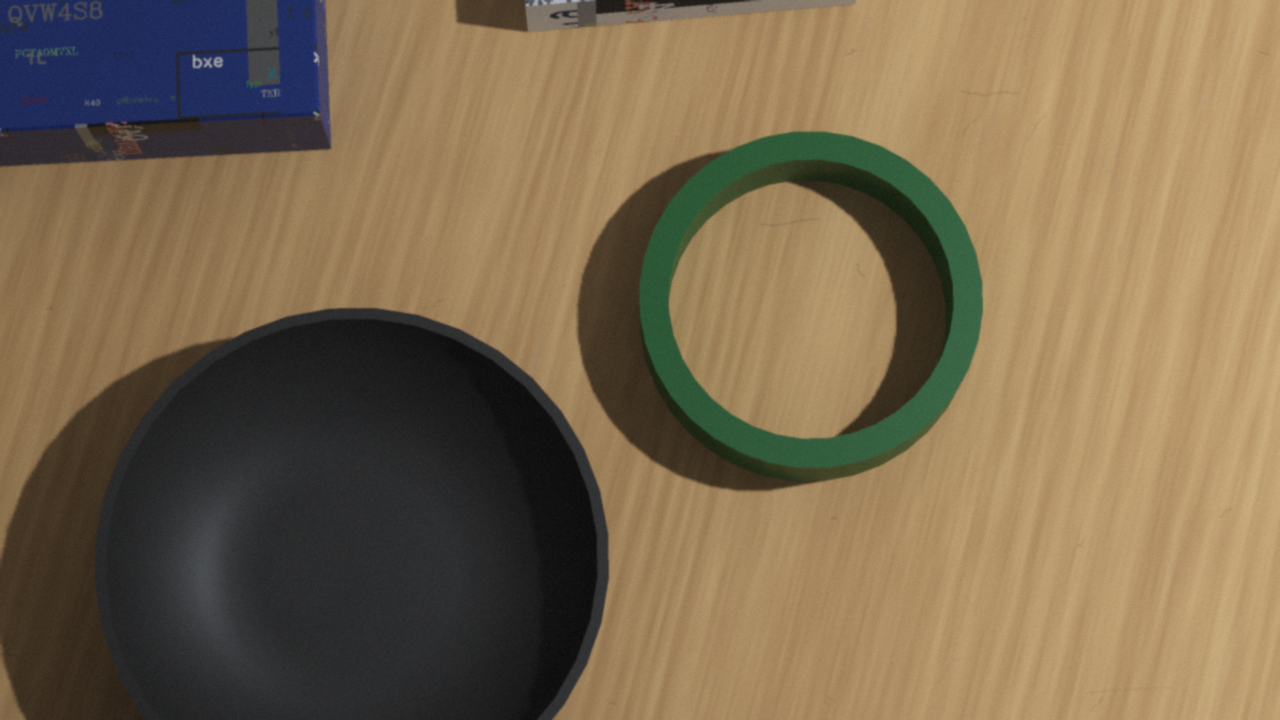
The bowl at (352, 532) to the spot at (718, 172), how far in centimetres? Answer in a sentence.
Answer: In the real scene, the bowl at (352, 532) and the spot at (718, 172) are separated by 13.8 cm, point to point.
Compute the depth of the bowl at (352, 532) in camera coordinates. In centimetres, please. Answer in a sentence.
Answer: Relative to the camera, the bowl at (352, 532) sits at a depth of 95.1 cm.
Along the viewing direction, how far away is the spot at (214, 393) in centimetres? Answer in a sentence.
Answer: Relative to the camera, the spot at (214, 393) sits at a depth of 93.9 cm.
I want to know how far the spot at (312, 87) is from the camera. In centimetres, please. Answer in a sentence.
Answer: The z-distance from the camera to the spot at (312, 87) is 93.8 cm.
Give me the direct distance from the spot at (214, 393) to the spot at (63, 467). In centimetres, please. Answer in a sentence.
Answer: The distance of the spot at (214, 393) from the spot at (63, 467) is about 5.1 cm.
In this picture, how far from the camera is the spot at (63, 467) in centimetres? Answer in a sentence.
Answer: From the viewpoint of this photo, the spot at (63, 467) is 95.8 cm away.
